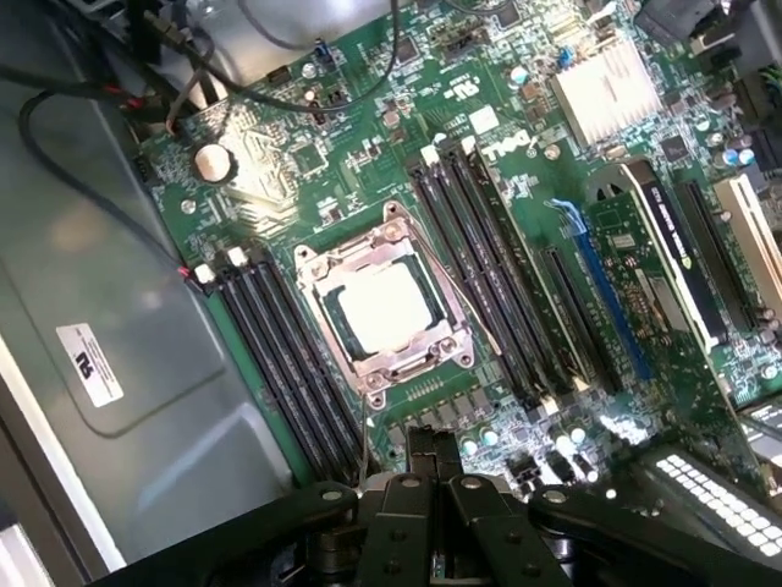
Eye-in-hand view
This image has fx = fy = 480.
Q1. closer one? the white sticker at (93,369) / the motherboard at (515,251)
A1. the white sticker

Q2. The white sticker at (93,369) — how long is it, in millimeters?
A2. 30 mm

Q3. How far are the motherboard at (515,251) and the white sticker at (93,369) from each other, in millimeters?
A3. 200 mm

